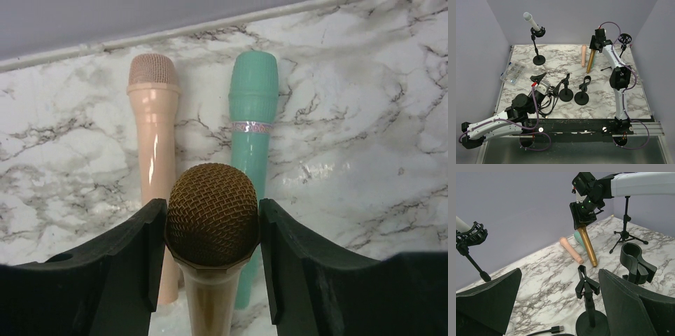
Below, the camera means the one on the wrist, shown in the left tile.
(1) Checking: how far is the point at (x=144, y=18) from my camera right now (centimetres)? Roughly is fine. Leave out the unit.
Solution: 27
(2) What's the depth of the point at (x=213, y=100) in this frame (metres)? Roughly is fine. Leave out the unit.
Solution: 0.28
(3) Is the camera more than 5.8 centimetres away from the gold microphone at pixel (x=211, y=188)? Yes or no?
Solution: yes
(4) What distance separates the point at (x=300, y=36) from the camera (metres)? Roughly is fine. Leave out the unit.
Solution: 0.27
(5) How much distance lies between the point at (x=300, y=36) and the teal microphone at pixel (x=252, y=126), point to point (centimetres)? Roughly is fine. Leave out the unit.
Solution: 11
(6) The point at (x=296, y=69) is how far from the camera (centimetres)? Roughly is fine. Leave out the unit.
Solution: 27
